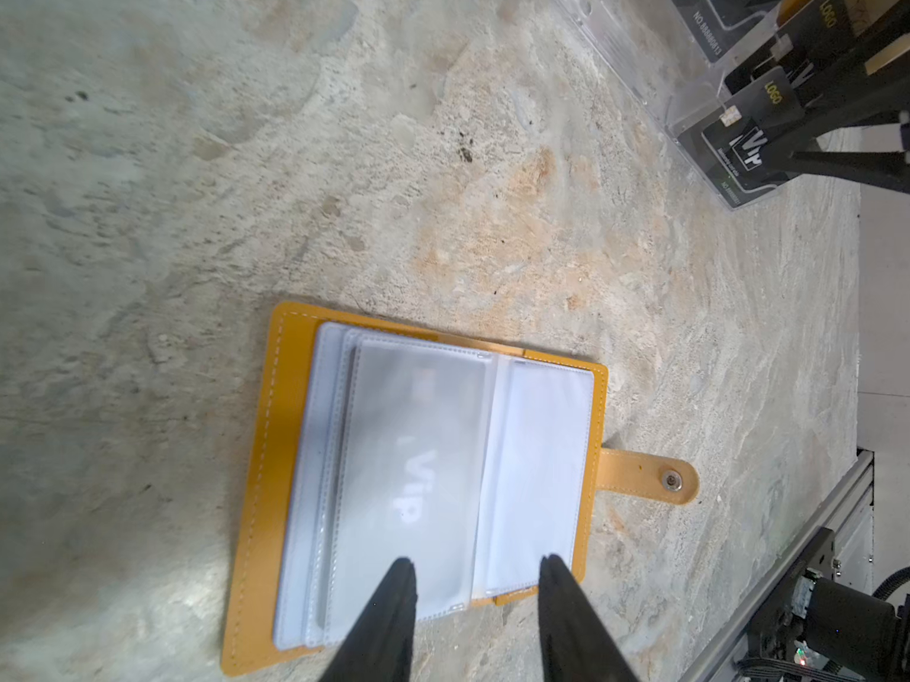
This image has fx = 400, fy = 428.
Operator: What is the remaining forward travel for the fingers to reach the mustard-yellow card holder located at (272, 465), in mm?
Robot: 29 mm
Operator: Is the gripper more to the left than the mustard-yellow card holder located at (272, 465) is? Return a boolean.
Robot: False
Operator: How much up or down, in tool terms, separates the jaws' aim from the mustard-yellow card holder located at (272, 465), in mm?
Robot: Up: 4 mm
